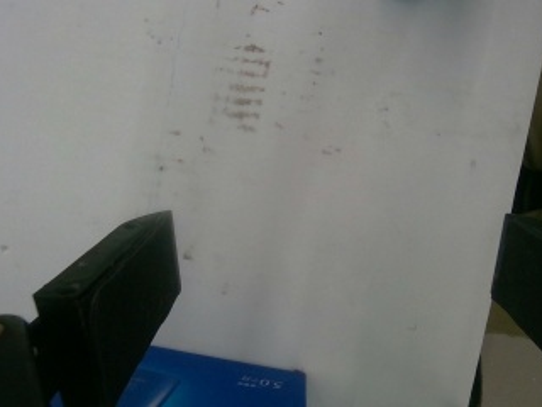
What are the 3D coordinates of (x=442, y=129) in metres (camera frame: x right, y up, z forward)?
(0.144, 0.062, 0.297)

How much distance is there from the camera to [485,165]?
0.965 ft

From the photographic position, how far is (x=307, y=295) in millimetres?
307

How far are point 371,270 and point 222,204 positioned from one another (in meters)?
0.136

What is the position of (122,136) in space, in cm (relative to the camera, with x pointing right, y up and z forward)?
(-12.4, 5.6, 31.8)

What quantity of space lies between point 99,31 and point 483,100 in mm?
328

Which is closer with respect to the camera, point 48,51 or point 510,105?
point 510,105

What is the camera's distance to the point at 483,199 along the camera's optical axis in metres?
0.294

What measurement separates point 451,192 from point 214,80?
219mm

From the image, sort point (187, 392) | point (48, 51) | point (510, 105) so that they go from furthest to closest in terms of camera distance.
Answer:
point (48, 51) > point (510, 105) > point (187, 392)

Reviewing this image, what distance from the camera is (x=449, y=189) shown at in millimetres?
296

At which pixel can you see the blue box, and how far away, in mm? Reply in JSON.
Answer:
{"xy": [219, 389], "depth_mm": 276}

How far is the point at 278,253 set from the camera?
1.013 ft

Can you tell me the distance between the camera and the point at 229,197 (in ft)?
1.022

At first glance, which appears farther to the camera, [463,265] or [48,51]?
[48,51]

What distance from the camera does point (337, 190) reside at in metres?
0.304

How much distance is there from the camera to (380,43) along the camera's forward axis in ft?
0.985

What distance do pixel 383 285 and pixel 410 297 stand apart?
0.98 inches
